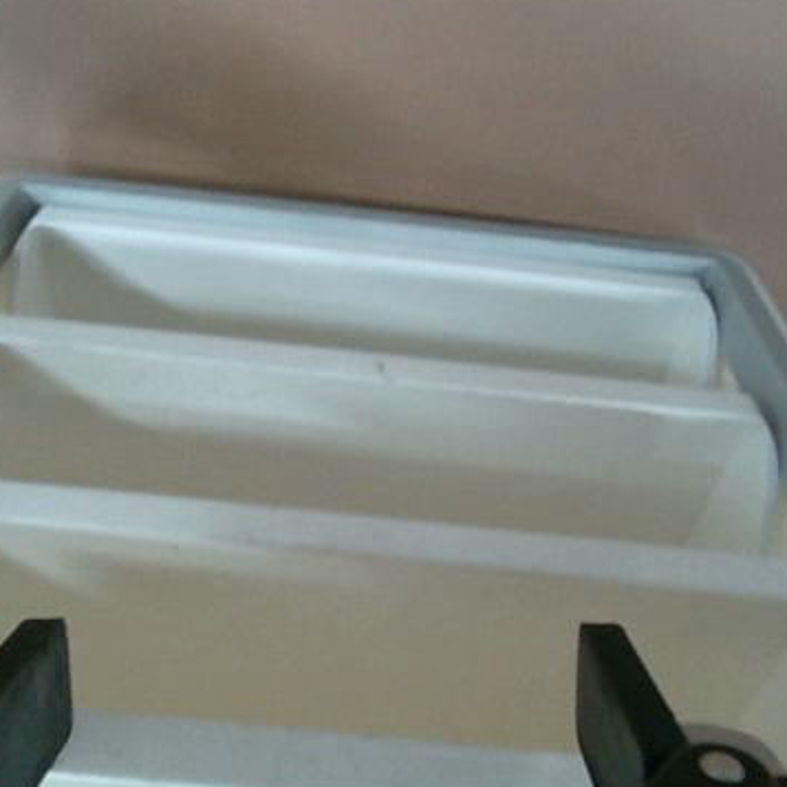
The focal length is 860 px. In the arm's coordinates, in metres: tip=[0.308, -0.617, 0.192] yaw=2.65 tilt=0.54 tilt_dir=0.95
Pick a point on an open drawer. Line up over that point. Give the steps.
Open drawer: pixel (327, 746)
Going straight down, the gripper lands at: (388, 214)
Offset right in the picture ≈ 0.002 m
Offset up in the picture ≈ -0.008 m
Picture right, in the arm's axes = (cos(yaw), sin(yaw)) = (cos(2.65), sin(2.65)) = (-0.882, 0.472)
Picture up, in the arm's axes = (-sin(yaw), cos(yaw)) = (-0.472, -0.882)
Move = offset right × picture right + offset up × picture up = 0.002 × (-0.882, 0.472) + (-0.008) × (-0.472, -0.882) = (0.002, 0.008) m
Goal = tip + move = (0.308, -0.617) + (0.002, 0.008) = (0.310, -0.609) m
Length of the move = √(0.002² + 0.008²) = 0.008 m
Already lined up (within 0.02 m)? 0.008 < 0.02, so yes
